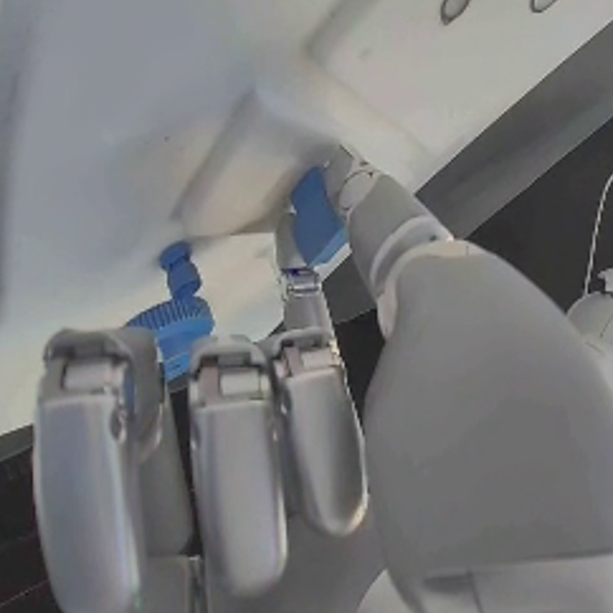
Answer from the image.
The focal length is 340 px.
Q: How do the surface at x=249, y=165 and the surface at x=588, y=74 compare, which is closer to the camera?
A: surface at x=249, y=165
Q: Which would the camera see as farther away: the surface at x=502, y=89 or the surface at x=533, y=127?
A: surface at x=533, y=127
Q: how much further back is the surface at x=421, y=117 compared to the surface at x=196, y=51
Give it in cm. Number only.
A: 6.4
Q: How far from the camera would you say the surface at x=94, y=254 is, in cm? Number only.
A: 11.2
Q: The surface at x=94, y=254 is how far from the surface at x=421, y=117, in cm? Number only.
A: 13.9
